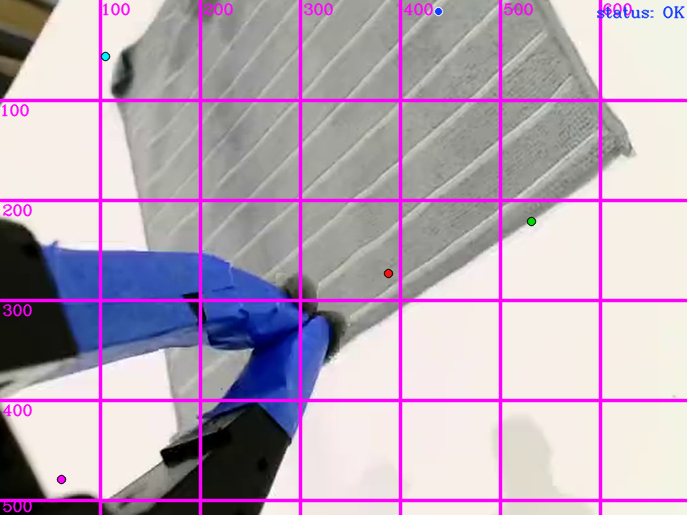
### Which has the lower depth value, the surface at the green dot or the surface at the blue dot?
The surface at the green dot, I think.

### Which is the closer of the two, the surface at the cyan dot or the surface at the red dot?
The surface at the red dot, it seems.

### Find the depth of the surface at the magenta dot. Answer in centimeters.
Close to 44.7 cm.

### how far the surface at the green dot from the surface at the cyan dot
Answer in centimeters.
43.2 cm

